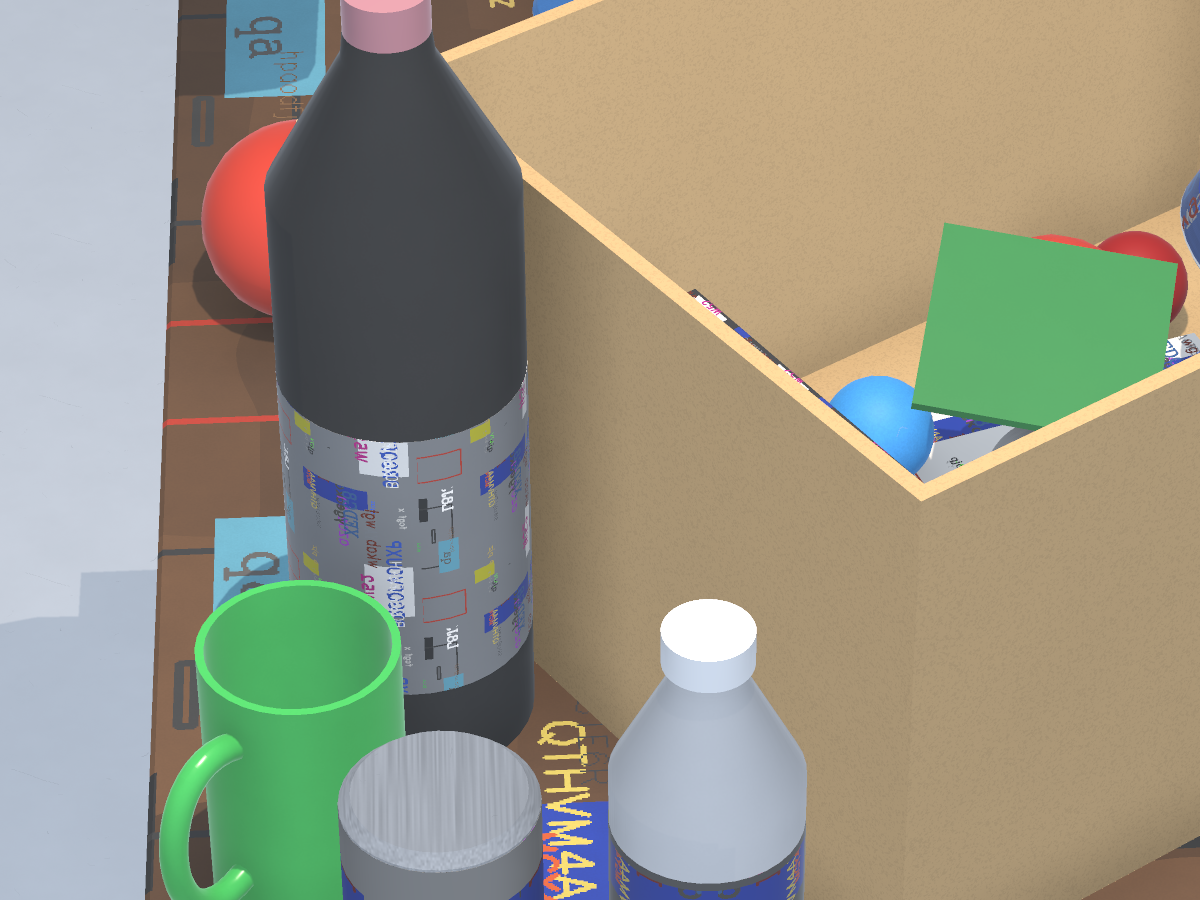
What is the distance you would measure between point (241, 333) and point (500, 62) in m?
0.267

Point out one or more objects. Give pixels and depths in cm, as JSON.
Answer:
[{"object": "mug", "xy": [282, 752], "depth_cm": 155.1}, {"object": "tile", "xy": [1037, 327], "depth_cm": 166.9}]

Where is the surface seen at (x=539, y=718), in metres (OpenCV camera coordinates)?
(-0.022, 0.099, 1.699)

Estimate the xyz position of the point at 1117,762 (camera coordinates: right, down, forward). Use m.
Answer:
(0.179, 0.108, 1.591)

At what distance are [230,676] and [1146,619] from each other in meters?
0.317

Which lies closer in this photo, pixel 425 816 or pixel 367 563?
pixel 425 816

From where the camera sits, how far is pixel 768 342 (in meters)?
1.831

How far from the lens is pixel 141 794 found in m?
2.881

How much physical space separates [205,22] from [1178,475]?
27.00 inches

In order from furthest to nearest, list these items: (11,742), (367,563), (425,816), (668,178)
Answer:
(11,742)
(668,178)
(367,563)
(425,816)

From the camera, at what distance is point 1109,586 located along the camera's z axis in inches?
60.39

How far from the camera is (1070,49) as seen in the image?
6.067 ft

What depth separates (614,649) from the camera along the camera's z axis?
5.464ft

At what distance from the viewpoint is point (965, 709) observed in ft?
4.989

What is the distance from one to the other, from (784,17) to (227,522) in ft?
0.958

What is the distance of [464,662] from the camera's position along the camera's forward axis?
1.647 m

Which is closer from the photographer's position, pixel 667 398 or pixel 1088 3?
pixel 667 398

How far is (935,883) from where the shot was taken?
61.52 inches
